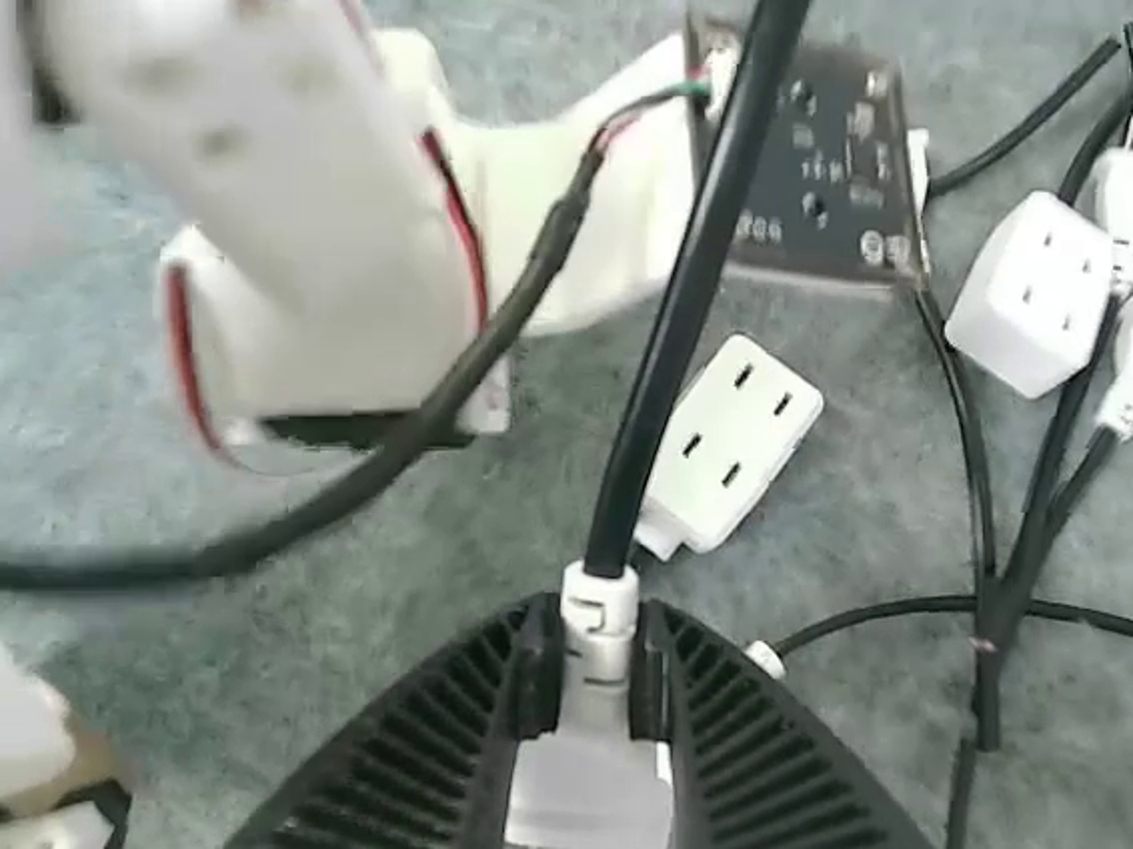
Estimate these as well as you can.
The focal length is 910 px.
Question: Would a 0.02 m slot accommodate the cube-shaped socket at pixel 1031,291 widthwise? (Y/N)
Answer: N

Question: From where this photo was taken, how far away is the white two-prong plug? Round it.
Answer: 0.13 m

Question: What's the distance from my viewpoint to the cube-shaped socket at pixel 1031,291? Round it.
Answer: 0.23 m

